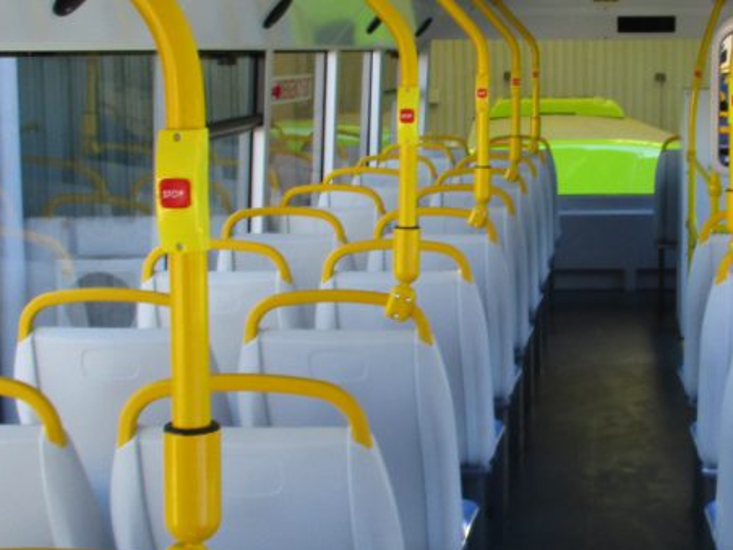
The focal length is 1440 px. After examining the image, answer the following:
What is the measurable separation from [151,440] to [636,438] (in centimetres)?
466

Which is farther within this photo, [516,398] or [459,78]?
[459,78]

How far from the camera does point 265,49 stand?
25.2 feet

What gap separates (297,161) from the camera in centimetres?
937

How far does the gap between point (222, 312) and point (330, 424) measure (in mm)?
1214

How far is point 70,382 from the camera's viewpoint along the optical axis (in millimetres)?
4074

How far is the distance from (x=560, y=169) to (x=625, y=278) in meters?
1.62

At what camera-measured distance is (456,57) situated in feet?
57.3

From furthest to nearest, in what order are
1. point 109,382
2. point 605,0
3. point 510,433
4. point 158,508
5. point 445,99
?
point 445,99, point 605,0, point 510,433, point 109,382, point 158,508

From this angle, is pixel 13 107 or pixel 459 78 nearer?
pixel 13 107

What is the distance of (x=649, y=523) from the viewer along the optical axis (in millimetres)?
5815

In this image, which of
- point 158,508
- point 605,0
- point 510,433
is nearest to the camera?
point 158,508

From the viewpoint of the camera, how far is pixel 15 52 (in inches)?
187

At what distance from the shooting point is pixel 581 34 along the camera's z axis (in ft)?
34.7

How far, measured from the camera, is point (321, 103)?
9623 mm

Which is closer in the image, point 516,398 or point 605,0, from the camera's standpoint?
point 516,398

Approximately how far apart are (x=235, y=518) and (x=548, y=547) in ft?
9.68

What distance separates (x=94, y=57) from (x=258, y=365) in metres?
2.97

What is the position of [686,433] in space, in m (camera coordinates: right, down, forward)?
(1.61, 0.81, 7.17)

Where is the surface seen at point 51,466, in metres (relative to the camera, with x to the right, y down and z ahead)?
(-0.62, 0.38, 3.02)

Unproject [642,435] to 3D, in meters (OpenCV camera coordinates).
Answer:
(1.39, 0.81, 7.17)

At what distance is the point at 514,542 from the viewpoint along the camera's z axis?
5685 mm

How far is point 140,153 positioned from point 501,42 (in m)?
8.93
